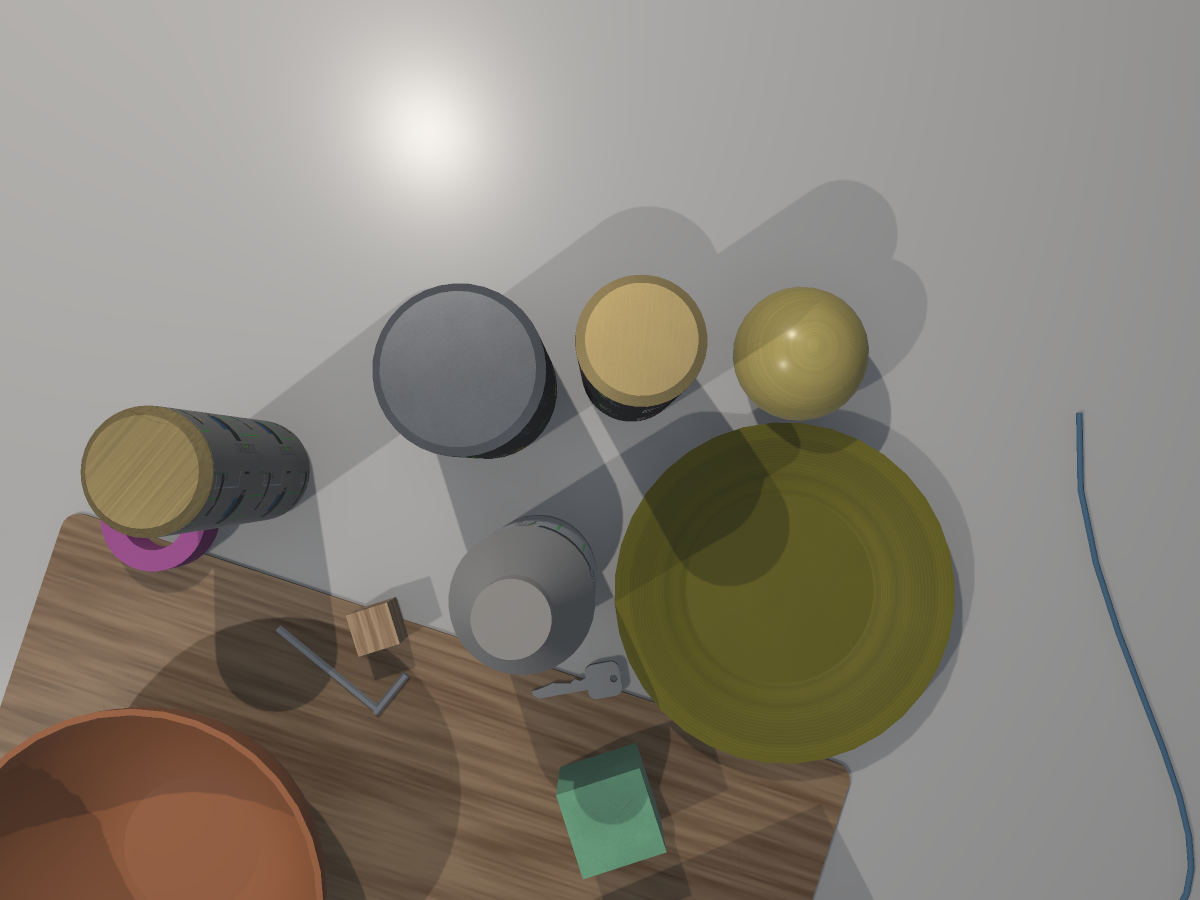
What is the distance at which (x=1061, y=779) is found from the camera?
0.505 meters

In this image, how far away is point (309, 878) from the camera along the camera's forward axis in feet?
1.555

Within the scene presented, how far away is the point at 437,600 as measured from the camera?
0.507 meters

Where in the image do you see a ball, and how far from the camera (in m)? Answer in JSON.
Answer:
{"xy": [800, 353], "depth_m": 0.443}

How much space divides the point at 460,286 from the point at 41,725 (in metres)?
0.337

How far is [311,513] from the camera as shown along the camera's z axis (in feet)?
1.667

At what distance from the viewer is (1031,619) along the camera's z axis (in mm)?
507

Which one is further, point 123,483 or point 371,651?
point 371,651

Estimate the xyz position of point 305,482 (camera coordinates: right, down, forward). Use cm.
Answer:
(-15.5, 1.7, 49.9)

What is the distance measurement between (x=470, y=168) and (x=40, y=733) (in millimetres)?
346

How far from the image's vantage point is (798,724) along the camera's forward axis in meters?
0.492

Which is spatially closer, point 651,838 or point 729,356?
point 651,838

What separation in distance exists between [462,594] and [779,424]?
0.195 meters

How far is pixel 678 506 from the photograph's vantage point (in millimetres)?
493

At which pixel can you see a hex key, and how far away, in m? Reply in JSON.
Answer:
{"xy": [342, 679], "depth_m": 0.501}

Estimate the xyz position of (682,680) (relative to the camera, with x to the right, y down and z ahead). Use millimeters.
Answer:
(43, 120, 492)

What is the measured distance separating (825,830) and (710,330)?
0.273 metres

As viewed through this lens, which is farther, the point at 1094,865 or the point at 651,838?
the point at 1094,865

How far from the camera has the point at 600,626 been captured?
50.7 cm
